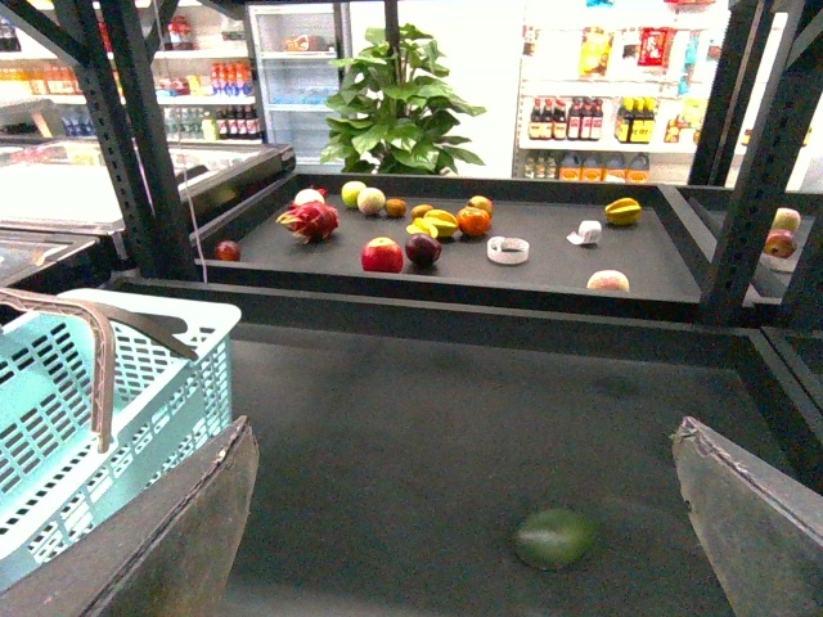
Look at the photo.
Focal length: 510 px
Width of the dark green fruit please.

6.9cm or so.

Please report the distance between the lens and the dark green fruit.

Estimated at 51.8cm.

